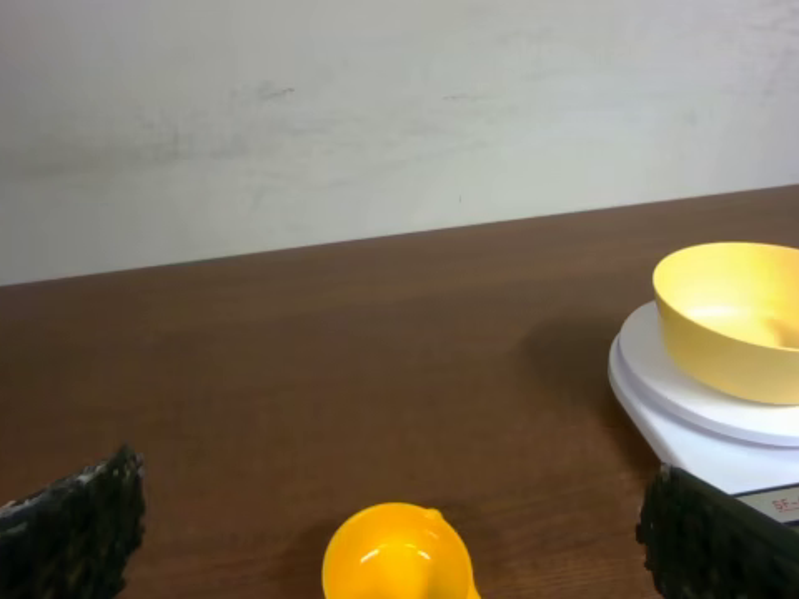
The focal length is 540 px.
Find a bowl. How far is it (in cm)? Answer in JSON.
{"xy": [779, 318], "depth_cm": 34.4}
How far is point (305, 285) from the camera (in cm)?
53.8
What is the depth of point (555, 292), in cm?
48.7
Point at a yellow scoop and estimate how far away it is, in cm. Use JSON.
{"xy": [395, 558], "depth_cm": 25.2}
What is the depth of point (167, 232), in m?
0.596
